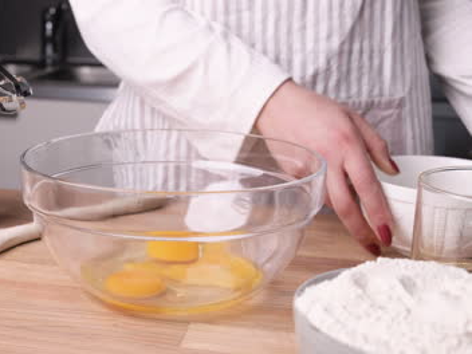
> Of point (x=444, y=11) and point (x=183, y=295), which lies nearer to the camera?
point (x=183, y=295)
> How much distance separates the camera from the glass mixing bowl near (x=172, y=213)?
roughly 91 cm
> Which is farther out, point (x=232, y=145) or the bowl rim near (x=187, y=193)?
point (x=232, y=145)
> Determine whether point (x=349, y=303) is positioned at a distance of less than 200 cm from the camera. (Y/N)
Y
